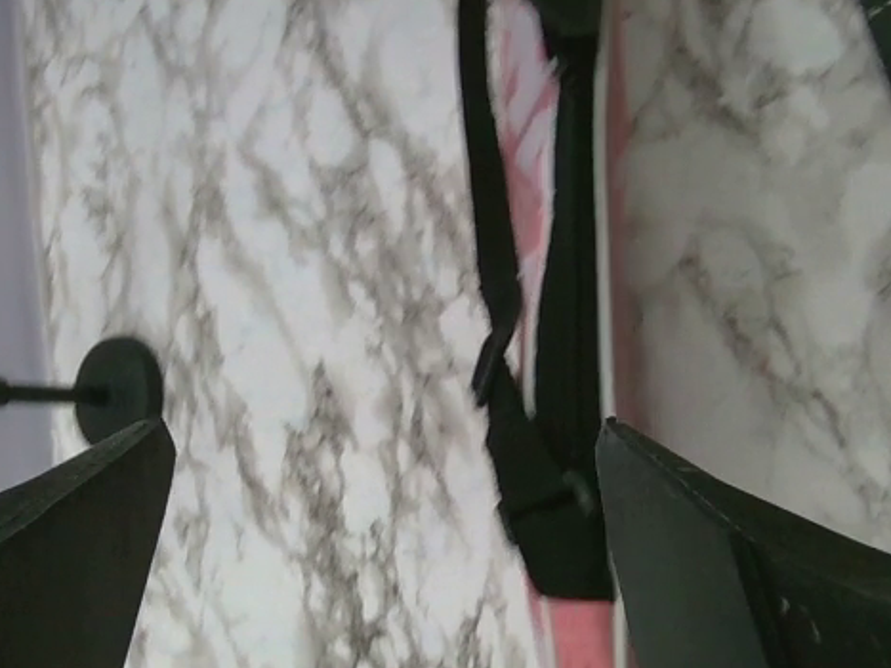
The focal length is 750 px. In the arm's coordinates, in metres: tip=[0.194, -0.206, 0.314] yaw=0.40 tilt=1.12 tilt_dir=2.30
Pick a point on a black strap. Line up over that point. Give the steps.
Black strap: pixel (548, 483)
Going straight down, the gripper lands at: (527, 448)
Gap right in the image: about 0.007 m
Gap up in the image: about -0.009 m
Image right, in the arm's axes = (cos(yaw), sin(yaw)) = (cos(0.40), sin(0.40)) = (0.921, 0.389)
Image up, in the arm's axes = (-sin(yaw), cos(yaw)) = (-0.389, 0.921)
Move = gap right * image right + gap up * image up = 0.007 * (0.921, 0.389) + (-0.009) * (-0.389, 0.921) = (0.010, -0.006) m
Target = tip + move = (0.194, -0.206) + (0.010, -0.006) = (0.204, -0.212) m
Length of the move = sqrt(0.010^2 + (-0.006)^2) = 0.012 m
Already lined up (within 0.02 m)? 0.012 < 0.02, so yes
